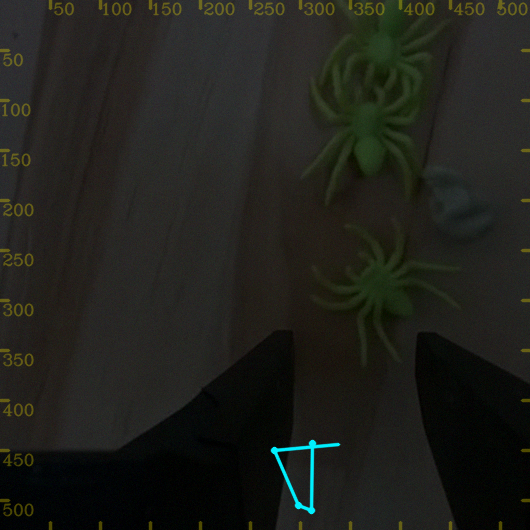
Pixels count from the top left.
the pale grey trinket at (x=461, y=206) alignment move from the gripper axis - right 2.5 cm / up 3.1 cm
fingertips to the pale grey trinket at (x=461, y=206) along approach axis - 1.3 cm
